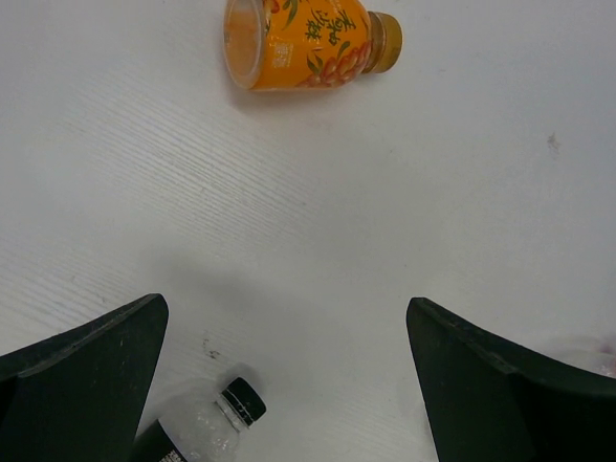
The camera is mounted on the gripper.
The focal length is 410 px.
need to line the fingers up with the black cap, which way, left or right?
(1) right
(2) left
2

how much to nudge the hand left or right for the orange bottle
left 0.6 cm

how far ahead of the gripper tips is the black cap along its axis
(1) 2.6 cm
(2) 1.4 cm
1

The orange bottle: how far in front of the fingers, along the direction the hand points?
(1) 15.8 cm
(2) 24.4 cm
1

